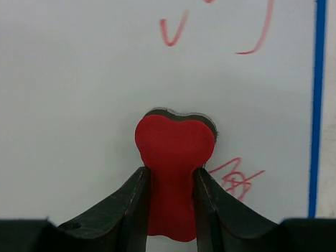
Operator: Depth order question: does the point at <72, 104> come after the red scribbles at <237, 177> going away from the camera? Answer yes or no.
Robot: no
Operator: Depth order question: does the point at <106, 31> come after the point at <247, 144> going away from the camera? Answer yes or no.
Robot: no
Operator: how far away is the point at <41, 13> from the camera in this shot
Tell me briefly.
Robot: Around 127mm.
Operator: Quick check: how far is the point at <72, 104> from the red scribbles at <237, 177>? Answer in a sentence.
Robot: They're about 103mm apart.
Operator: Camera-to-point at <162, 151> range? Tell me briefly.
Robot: About 134mm from the camera.
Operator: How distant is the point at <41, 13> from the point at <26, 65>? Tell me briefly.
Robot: Straight line: 25mm.
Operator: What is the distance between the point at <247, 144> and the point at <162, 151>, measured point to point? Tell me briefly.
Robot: About 57mm apart.
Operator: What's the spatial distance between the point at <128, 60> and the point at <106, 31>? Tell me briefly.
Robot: ~16mm
